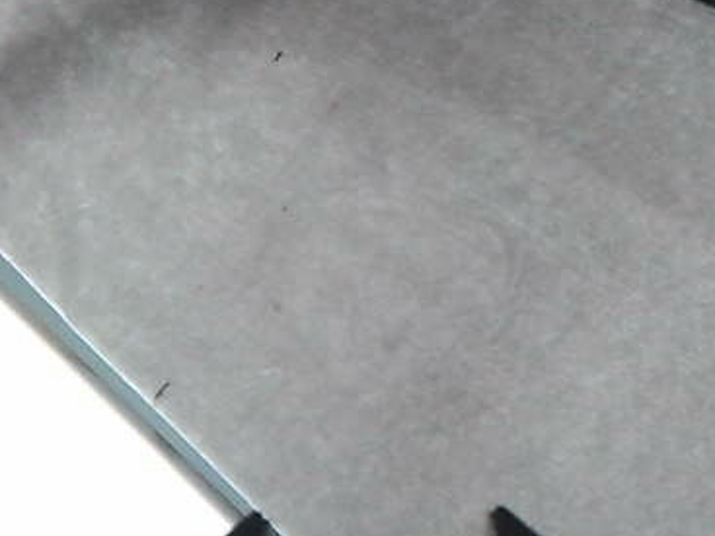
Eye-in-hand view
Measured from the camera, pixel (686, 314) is 29.0 centimeters away.
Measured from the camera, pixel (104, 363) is 38.2 centimeters away.
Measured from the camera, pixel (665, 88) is 32.4 centimeters away.
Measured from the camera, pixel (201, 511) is 33.5 centimeters away.
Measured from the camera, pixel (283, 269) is 36.1 centimeters away.
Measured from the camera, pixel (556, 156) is 33.0 centimeters away.
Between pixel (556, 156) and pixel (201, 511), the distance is 19.1 centimeters.
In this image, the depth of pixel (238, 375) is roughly 35.1 centimeters.
